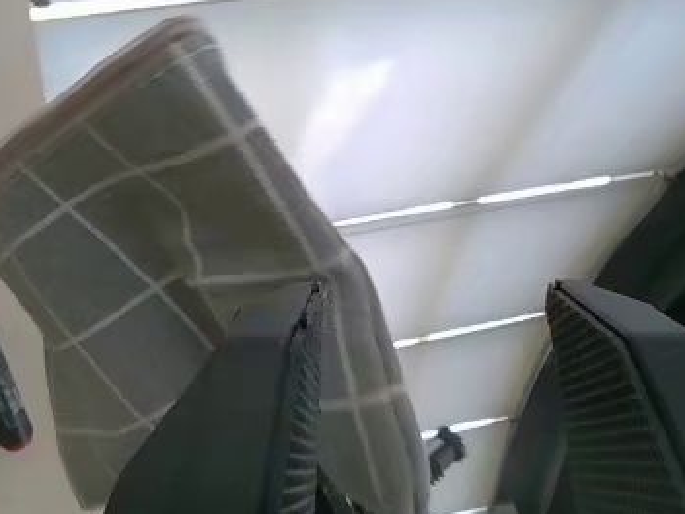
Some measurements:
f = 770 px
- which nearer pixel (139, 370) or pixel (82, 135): Pixel (82, 135).
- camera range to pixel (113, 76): 18 cm.
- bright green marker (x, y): Bright green marker not visible.
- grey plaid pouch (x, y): (183, 304)
